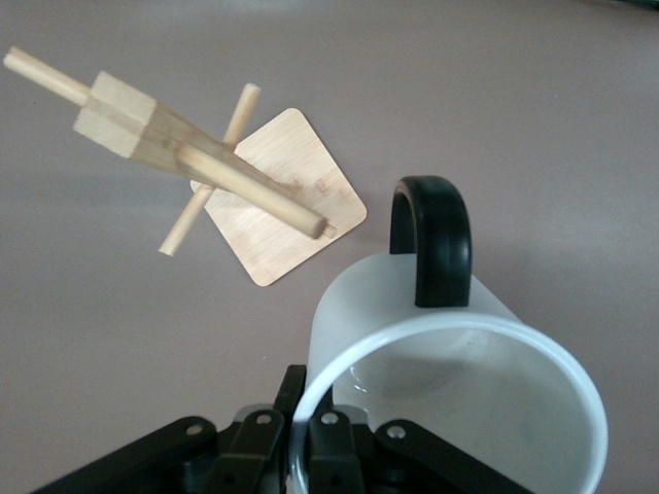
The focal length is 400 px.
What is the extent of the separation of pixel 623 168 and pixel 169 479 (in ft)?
1.815

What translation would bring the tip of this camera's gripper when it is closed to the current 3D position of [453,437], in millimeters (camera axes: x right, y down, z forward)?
(63, 19, 8)

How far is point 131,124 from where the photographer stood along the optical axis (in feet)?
0.515

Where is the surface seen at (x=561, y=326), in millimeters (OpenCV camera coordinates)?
(276, 91, 478)

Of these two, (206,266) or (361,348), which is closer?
(361,348)

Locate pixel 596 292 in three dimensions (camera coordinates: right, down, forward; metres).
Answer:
(0.316, 0.050, 0.474)

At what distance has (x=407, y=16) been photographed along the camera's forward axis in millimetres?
471

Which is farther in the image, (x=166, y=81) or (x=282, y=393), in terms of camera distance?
(x=166, y=81)

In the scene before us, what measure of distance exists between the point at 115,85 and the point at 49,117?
447mm

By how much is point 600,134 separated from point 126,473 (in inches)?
21.88

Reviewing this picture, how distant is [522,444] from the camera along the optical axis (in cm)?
14.7

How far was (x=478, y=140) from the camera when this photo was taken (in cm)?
47.3

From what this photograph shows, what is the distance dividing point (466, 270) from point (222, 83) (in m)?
0.464

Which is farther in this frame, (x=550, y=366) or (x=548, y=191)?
(x=548, y=191)

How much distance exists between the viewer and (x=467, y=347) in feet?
0.609

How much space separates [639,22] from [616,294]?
317mm

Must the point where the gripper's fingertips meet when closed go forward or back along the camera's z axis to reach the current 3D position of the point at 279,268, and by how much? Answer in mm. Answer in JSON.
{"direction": "forward", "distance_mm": 317}

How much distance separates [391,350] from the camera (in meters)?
0.191

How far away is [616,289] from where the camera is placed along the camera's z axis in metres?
0.473

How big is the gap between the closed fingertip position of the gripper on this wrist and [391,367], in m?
0.050

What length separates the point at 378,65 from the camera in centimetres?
47.5

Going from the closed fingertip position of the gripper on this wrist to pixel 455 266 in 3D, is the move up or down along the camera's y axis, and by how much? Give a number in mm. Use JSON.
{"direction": "up", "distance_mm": 58}

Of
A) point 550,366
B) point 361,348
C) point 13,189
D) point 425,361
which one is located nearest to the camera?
point 361,348

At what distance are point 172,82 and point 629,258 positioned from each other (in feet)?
1.943

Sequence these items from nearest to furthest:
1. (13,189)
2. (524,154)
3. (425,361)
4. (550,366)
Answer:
1. (550,366)
2. (425,361)
3. (524,154)
4. (13,189)

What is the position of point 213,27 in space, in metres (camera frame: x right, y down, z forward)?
(-0.145, -0.274, 0.483)

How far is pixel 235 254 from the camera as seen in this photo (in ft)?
1.618
